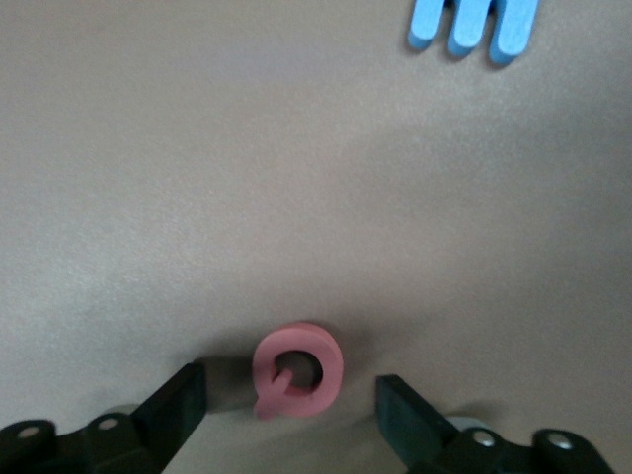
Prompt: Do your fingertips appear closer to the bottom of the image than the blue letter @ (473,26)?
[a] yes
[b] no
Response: a

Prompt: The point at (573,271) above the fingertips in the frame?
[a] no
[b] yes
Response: b

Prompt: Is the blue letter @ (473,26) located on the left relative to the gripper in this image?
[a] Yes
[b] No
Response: b

